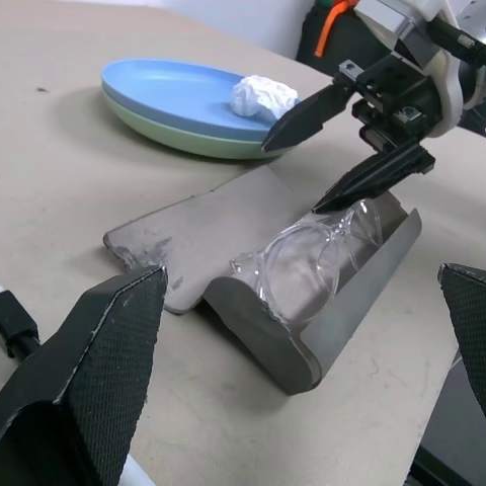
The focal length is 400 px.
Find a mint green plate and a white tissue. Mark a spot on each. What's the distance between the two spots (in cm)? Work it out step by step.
Mint green plate: pixel (178, 139), depth ~ 28.0 cm
White tissue: pixel (261, 96), depth ~ 32.1 cm
Gap across the image ~ 7.3 cm
Depth gap = 32.1 - 28.0 = 4.1 cm
Distance = sqrt(gap across the image**2 + depth gap**2) = sqrt(7.3**2 + 4.1**2) = 8.4 cm
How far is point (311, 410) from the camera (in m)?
0.149
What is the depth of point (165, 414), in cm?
13.2
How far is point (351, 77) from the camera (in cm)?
25.7
